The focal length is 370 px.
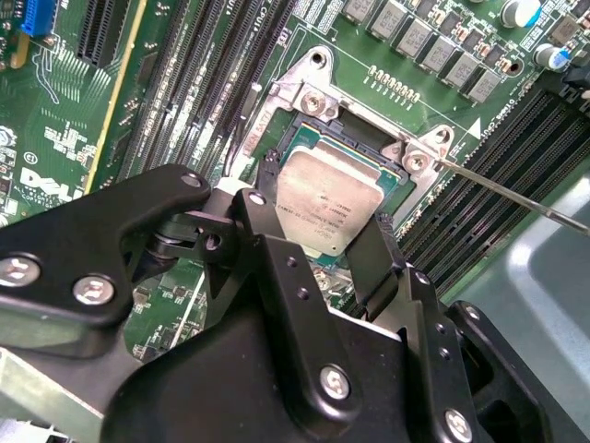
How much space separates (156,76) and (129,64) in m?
0.028

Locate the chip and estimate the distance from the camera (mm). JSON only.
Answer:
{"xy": [328, 194], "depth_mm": 145}

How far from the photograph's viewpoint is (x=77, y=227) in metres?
0.072

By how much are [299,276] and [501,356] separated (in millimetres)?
63

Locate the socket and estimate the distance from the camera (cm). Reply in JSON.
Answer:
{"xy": [304, 97], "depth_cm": 12.8}

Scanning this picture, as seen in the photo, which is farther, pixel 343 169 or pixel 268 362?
pixel 343 169

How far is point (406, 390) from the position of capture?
0.078 meters

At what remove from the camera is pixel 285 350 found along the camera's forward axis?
2.64 inches

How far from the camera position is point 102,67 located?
122mm

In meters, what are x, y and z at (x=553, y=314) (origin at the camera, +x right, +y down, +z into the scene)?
(0.102, 0.037, 0.141)

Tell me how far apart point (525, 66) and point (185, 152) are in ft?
0.419

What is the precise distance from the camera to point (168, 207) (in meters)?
0.093

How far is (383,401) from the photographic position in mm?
73

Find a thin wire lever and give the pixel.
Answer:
(506, 192)

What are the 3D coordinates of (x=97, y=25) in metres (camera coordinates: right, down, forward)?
(-0.062, -0.061, 0.113)

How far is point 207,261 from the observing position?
10.7 centimetres

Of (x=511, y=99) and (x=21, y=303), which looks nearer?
(x=21, y=303)

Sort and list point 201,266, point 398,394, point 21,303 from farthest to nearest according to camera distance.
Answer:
point 201,266 > point 398,394 > point 21,303

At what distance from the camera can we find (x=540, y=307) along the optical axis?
14.6 centimetres

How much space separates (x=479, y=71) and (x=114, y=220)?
0.405 ft
